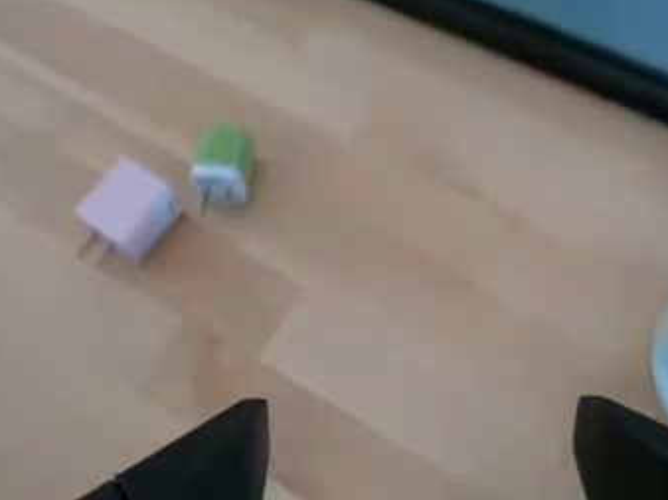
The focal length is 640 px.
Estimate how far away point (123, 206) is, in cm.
35.1
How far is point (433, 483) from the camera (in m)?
0.316
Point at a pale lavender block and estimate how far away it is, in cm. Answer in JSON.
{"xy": [127, 210], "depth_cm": 35.0}
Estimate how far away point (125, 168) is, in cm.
36.0
